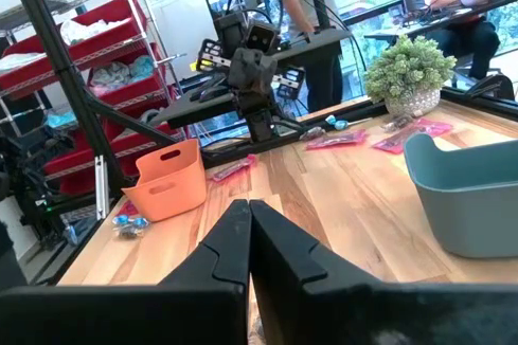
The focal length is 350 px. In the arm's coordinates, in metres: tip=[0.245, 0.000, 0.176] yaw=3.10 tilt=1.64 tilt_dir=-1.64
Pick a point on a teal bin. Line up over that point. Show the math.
Teal bin: at (470, 211)
Going straight down, the gripper lands: below the picture
Error right in the picture ≈ 0.155 m
Error up in the picture ≈ 0.147 m
Picture right, in the arm's axes = (cos(yaw), sin(yaw)) = (cos(3.10), sin(3.10)) = (-0.999, 0.042)
Picture up, in the arm's axes = (-sin(yaw), cos(yaw)) = (-0.042, -0.999)
Move = error right × picture right + error up × picture up = 0.155 × (-0.999, 0.042) + 0.147 × (-0.042, -0.999) = (-0.161, -0.140) m
Goal = tip + move = (0.245, 0.000) + (-0.161, -0.140) = (0.084, -0.140) m
Distance to move = √((-0.161)² + (-0.140)²) = 0.213 m
Lined up before moving (within 0.02 m)? 0.213 ≥ 0.02, so no
